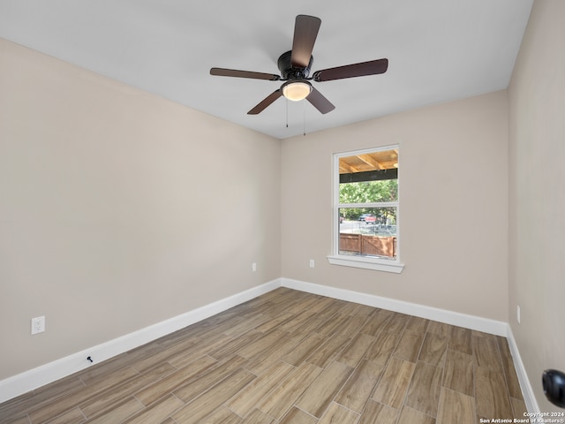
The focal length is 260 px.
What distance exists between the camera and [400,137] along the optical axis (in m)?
3.29

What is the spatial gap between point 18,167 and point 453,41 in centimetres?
336

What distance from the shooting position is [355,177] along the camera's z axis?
3.81 metres

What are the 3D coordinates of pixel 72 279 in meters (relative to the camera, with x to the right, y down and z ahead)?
(-1.76, 0.57, 2.15)

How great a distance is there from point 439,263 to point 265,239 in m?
2.42

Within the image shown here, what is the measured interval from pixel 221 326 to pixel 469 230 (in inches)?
118

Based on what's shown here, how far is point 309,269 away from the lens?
13.6 feet

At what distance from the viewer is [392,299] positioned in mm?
3355

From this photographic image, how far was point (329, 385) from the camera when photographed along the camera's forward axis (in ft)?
6.45

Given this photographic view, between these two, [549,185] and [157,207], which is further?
[157,207]

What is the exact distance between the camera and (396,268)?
330 centimetres

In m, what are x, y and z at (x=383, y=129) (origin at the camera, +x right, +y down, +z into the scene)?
(1.35, -1.10, 3.42)

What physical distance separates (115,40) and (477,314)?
421cm

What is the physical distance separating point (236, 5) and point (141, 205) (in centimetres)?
197

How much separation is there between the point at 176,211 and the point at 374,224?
262cm

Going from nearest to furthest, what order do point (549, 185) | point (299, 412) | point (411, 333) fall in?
point (549, 185)
point (299, 412)
point (411, 333)

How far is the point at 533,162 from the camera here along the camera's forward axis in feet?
5.46

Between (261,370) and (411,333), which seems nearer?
(261,370)

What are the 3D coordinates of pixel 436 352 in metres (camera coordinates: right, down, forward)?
(1.44, 1.31, 2.40)

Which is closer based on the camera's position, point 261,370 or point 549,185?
point 549,185

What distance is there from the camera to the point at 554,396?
27.7 inches

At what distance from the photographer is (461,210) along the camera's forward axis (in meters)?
2.89

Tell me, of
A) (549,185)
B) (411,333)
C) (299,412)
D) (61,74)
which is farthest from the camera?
(411,333)
